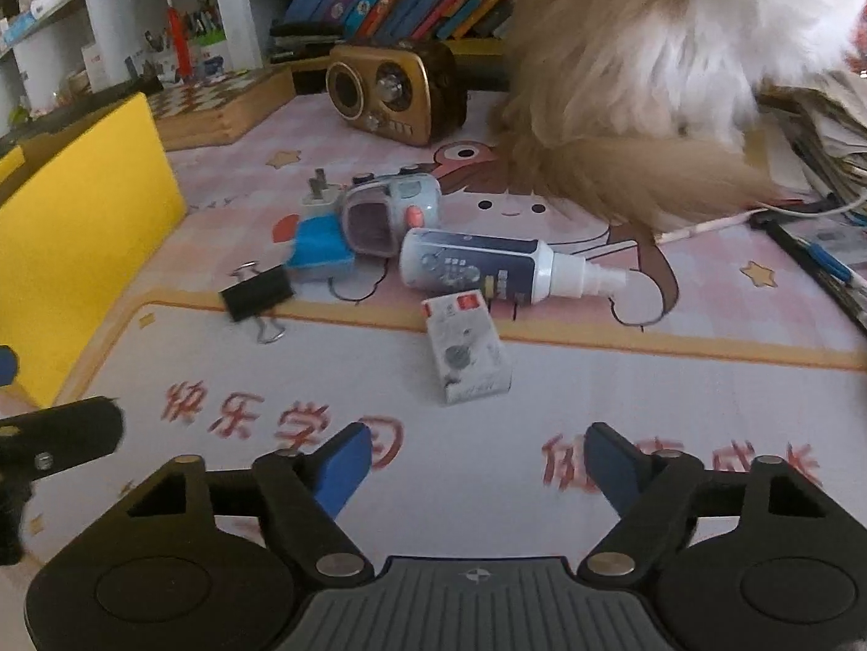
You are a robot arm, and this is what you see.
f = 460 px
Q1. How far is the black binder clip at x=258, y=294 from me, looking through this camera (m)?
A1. 0.240 m

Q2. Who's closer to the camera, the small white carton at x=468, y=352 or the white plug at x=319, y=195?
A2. The small white carton

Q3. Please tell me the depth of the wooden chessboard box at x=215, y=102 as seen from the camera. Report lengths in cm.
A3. 41.3 cm

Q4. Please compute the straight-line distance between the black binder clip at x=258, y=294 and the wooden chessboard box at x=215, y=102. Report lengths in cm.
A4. 33.1 cm

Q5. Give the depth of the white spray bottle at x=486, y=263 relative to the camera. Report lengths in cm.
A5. 22.4 cm

